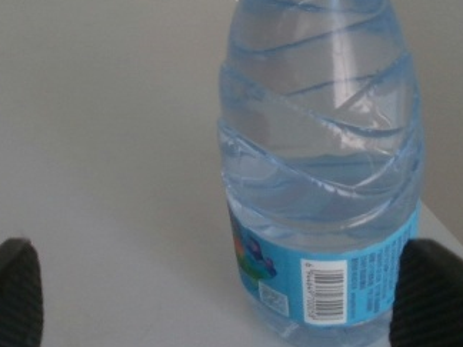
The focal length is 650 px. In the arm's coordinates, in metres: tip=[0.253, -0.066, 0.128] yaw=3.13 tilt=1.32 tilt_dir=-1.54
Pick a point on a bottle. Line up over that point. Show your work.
Bottle: pixel (326, 110)
Where the gripper would land: below the picture
Error right in the picture ≈ 0.030 m
Error up in the picture ≈ 0.064 m
Picture right, in the arm's axes = (cos(yaw), sin(yaw)) = (cos(3.13), sin(3.13)) = (-1.000, 0.012)
Picture up, in the arm's axes = (-sin(yaw), cos(yaw)) = (-0.012, -1.000)
Move = error right × picture right + error up × picture up = 0.030 × (-1.000, 0.012) + 0.064 × (-0.012, -1.000) = (-0.031, -0.064) m
New position = tip + move = (0.253, -0.066) + (-0.031, -0.064) = (0.222, -0.130) m
Length of the move = √((-0.031)² + (-0.064)²) = 0.071 m
Already lined up (within 0.02 m)? 0.071 ≥ 0.02, so no
